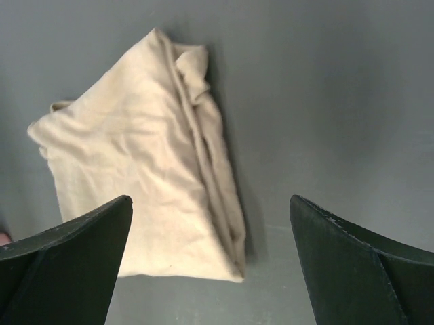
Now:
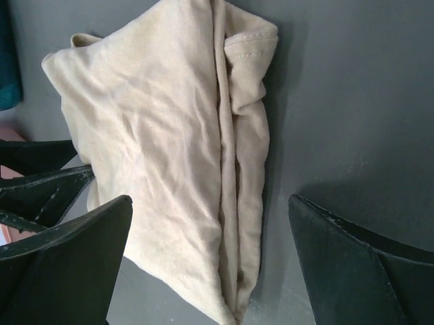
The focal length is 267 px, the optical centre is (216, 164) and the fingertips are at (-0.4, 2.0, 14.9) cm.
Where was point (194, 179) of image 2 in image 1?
[177, 157]
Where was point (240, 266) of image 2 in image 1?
[228, 221]
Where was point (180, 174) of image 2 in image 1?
[165, 162]
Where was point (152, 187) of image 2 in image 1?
[145, 185]
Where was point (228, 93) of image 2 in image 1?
[186, 93]
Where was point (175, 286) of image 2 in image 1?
[182, 261]
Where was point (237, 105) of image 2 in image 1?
[193, 97]
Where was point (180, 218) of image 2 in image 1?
[173, 199]
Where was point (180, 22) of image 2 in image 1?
[143, 59]
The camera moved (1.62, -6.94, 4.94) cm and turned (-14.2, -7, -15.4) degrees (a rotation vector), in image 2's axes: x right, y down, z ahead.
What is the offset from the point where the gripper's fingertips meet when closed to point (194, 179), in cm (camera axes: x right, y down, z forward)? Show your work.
Match in image 1: (177, 157)
Lens distortion: small
Corrected for the turn = (177, 157) rotated by (14.2, 7, 15.4) degrees = (221, 84)
Parallax in y = 84 - 179 = -95 px
Pixels from centre = 84 - 164 = -80 px
Depth = (focal length · move down - pixels from centre · move ahead) / parallax = (267 · (-6.94) - (-80) · 4.94) / (-95) = (-1852.98 - (-395.2)) / (-95) = -1457.78 / (-95) = 15.3 cm
Right of the camera = (x - centre x) · depth / focal length = (194 - 216) · 15.3 / 267 = -1.3 cm
Down from the camera = (y - centre y) · depth / focal length = (179 - 164) · 15.3 / 267 = 0.9 cm
Offset = (right, down, depth) - fingertips = (-1.3, 0.9, 15.3) - (-0.4, 2.0, 14.9) = (-0.9, -1.1, 0.4) cm
If I closed now, would that point be between the fingertips? maybe
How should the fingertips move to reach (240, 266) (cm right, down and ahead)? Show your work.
Match in image 1: (228, 221)
Lens distortion: small
Corrected for the turn = (228, 221) rotated by (14.2, 7, 15.4) degrees = (253, 160)
Parallax in y = 160 - 266 = -106 px
Pixels from centre = 160 - 164 = -4 px
Depth = (focal length · move down - pixels from centre · move ahead) / parallax = (267 · (-6.94) - (-4) · 4.94) / (-106) = (-1852.98 - (-19.76)) / (-106) = -1833.22 / (-106) = 17.3 cm
Right of the camera = (x - centre x) · depth / focal length = (240 - 216) · 17.3 / 267 = 1.6 cm
Down from the camera = (y - centre y) · depth / focal length = (266 - 164) · 17.3 / 267 = 6.6 cm
Offset = (right, down, depth) - fingertips = (1.6, 6.6, 17.3) - (-0.4, 2.0, 14.9) = (2.0, 4.6, 2.4) cm
If I closed now, would that point be between the fingertips? no
